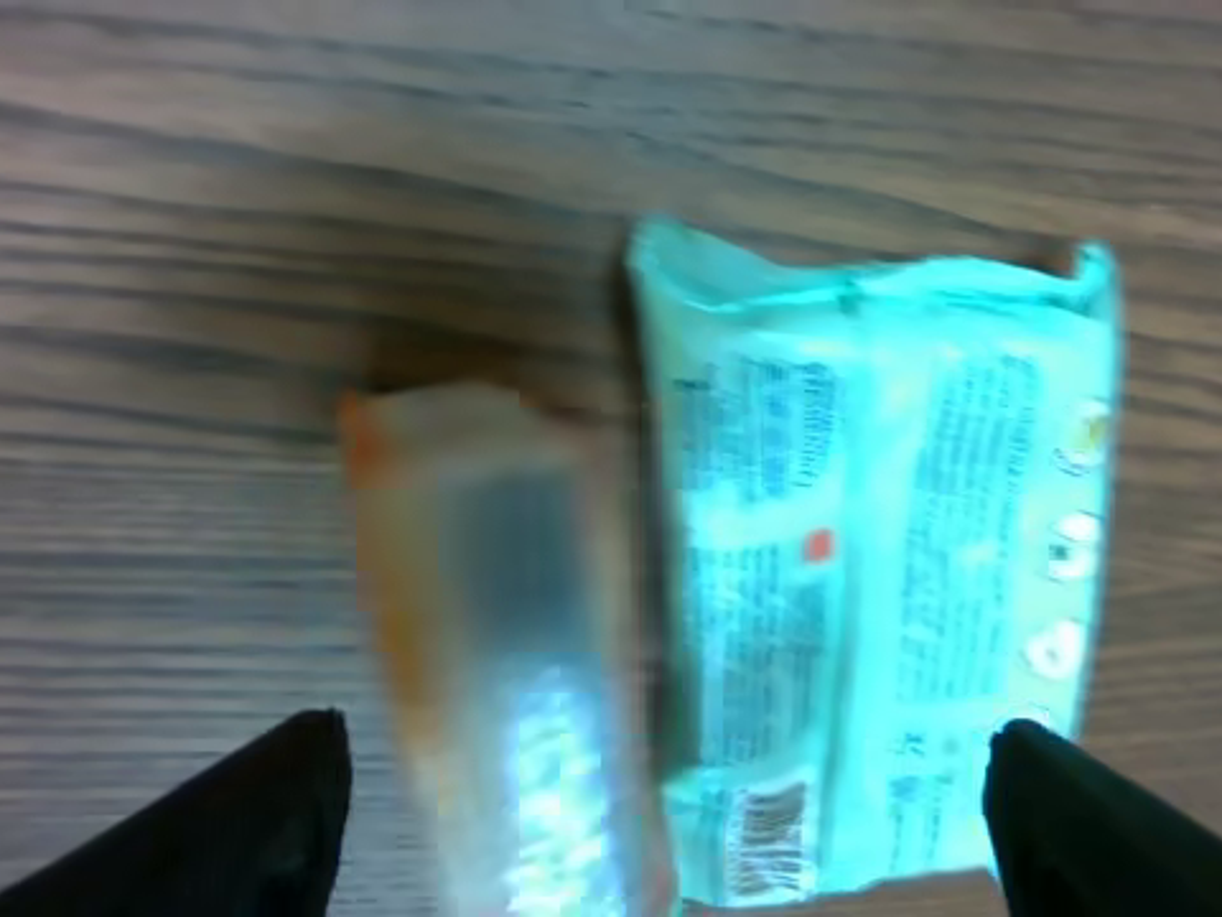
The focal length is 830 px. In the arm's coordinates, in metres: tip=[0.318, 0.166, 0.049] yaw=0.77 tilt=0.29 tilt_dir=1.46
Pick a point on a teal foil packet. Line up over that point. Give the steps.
Teal foil packet: at (882, 393)
Where the gripper would land: (606, 577)
Offset right in the image ≈ 0.038 m
Offset up in the image ≈ 0.037 m
Image right, in the arm's axes = (cos(yaw), sin(yaw)) = (cos(0.77), sin(0.77)) = (0.718, 0.696)
Image up, in the arm's axes = (-sin(yaw), cos(yaw)) = (-0.696, 0.718)
Move = offset right · image right + offset up · image up = 0.038 · (0.718, 0.696) + 0.037 · (-0.696, 0.718) = (0.002, 0.053) m
New position = tip + move = (0.318, 0.166) + (0.002, 0.053) = (0.320, 0.219) m
Length of the move = √(0.002² + 0.053²) = 0.053 m
Lined up already (within 0.02 m)? 0.053 ≥ 0.02, so no
